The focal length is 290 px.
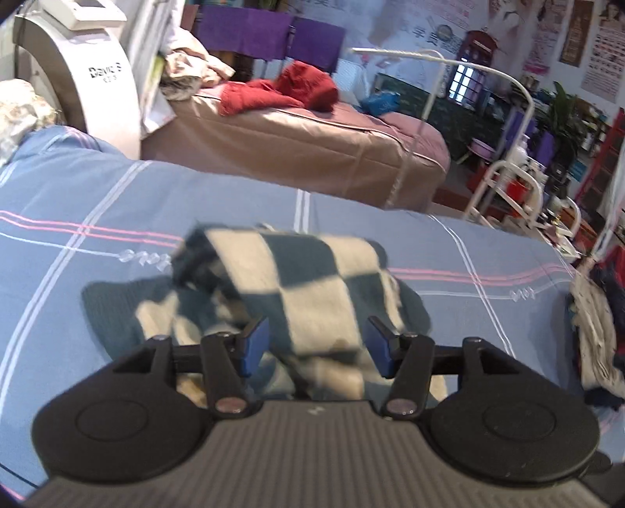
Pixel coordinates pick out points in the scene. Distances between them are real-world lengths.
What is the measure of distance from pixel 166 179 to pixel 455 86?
393.6 centimetres

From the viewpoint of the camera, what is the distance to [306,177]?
114.2 centimetres

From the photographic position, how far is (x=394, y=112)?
1415mm

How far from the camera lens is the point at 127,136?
78.0 centimetres

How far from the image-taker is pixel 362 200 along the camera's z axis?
1223 millimetres

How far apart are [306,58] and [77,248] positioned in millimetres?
1886

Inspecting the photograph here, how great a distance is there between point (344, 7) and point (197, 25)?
2067 mm

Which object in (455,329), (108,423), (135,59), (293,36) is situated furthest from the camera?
(293,36)

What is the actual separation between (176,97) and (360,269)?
1.06m

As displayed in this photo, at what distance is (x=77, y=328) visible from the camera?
0.21 m

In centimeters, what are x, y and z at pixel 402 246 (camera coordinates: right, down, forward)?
(14.5, -0.6, 46.9)

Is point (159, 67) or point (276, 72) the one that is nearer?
point (159, 67)

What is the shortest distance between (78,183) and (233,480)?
1.711 feet

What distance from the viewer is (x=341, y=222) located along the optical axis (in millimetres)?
471

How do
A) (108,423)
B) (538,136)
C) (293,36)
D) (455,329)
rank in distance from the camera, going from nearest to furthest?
(108,423) → (455,329) → (293,36) → (538,136)

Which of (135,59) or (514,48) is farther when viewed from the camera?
(514,48)

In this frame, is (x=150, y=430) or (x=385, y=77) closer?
(x=150, y=430)

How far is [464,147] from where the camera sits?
3176 millimetres

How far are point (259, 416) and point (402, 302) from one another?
0.26 m

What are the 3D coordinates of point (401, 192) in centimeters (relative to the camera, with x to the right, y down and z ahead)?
(37.8, -25.3, 121.7)

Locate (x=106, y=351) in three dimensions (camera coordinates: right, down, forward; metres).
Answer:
(-0.199, 0.096, 0.209)

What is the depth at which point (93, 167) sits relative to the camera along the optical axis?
0.40 meters

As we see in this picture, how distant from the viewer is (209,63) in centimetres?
107.0
